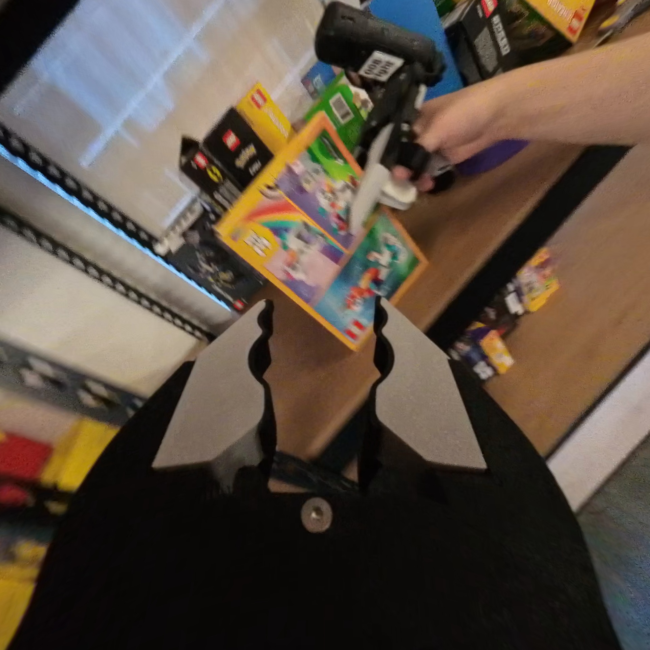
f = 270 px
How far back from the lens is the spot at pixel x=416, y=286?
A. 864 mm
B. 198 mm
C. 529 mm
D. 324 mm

D

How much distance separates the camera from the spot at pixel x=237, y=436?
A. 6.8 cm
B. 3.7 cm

A

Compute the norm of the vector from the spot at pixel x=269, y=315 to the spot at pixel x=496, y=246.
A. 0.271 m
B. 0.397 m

A

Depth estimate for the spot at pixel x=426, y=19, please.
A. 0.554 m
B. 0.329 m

B

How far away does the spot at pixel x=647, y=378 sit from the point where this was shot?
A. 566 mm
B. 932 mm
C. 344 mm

B

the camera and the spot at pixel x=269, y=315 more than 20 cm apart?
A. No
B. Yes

A

